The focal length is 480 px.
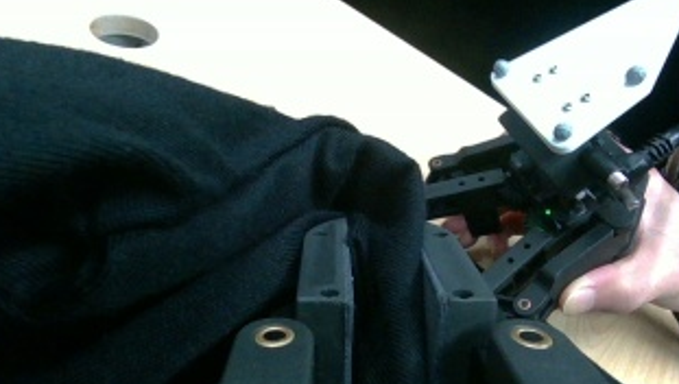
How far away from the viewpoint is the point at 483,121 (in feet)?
1.44

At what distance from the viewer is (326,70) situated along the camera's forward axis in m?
0.42

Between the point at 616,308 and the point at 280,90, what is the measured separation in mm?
270

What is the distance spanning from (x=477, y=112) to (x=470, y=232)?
7.92 inches

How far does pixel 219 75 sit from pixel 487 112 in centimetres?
24.8

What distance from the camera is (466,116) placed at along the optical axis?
435mm

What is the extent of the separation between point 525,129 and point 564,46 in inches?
1.44

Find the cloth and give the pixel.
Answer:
(138, 243)

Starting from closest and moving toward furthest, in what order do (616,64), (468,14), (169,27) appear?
(616,64), (169,27), (468,14)

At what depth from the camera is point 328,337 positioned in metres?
0.08

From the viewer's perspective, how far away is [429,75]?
1.551 ft

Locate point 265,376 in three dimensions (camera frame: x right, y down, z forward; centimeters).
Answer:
(-1.0, 2.4, 6.0)

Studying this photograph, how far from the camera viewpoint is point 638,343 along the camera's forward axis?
0.30 meters

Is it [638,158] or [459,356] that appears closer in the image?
[459,356]

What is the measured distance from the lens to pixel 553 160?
20.9cm

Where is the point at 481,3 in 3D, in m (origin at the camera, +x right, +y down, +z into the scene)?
(0.167, -0.222, 0.575)

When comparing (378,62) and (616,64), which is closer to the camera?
(616,64)

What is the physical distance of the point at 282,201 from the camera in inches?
4.31
